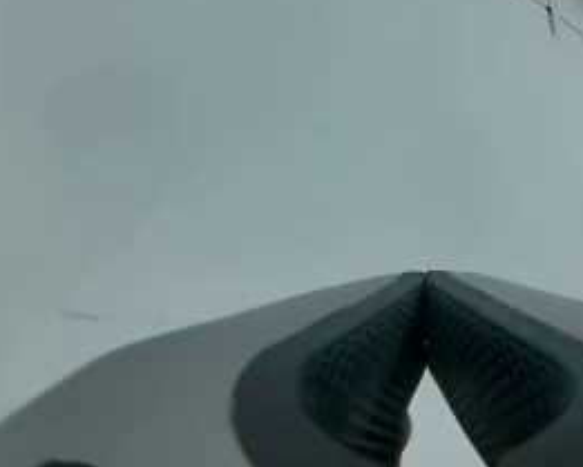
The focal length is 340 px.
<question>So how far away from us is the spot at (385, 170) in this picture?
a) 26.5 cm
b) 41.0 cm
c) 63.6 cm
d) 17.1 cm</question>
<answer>c)</answer>
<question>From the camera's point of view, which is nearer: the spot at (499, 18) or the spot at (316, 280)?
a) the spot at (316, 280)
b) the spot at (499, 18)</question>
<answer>a)</answer>
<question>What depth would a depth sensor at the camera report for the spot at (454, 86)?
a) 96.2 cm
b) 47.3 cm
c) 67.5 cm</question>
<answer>c)</answer>
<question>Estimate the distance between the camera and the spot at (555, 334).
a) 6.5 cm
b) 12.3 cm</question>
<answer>a)</answer>
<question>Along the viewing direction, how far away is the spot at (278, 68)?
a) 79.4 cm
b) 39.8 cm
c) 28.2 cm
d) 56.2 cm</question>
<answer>d)</answer>
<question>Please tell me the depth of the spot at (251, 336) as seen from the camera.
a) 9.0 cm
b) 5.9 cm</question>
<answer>a)</answer>
